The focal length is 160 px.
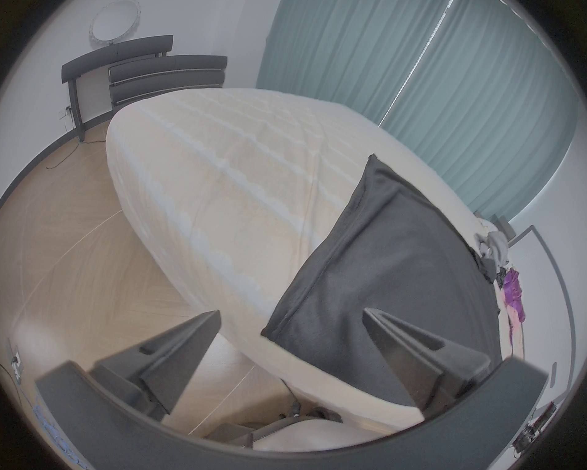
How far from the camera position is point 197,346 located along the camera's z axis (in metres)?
0.065

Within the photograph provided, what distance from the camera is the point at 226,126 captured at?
0.221m

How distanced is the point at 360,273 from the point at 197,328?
0.138m

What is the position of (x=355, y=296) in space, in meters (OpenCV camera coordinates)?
(0.055, 0.054, 0.130)

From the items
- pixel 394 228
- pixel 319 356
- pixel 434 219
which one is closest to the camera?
pixel 319 356

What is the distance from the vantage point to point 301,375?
4.66 inches

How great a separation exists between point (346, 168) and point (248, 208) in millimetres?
203

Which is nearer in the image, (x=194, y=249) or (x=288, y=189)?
(x=194, y=249)

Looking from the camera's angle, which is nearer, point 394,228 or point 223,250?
point 223,250

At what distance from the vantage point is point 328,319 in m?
0.114

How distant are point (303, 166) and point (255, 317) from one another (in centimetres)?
19.8

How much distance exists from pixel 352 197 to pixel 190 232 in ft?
0.668

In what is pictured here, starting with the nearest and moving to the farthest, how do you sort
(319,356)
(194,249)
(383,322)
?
1. (383,322)
2. (319,356)
3. (194,249)

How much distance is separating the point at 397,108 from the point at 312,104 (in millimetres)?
1114

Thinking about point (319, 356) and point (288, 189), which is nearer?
point (319, 356)

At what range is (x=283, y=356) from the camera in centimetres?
11.5

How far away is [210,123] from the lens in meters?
0.213

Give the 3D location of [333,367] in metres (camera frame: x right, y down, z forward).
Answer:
(0.031, 0.102, 0.099)

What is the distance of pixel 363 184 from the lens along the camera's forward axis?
0.825ft

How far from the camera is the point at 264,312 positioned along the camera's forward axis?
11.2 centimetres

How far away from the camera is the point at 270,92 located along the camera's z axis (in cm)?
49.5

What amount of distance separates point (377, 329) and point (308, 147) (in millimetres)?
281

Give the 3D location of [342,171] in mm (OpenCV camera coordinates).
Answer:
(83, -107, 254)
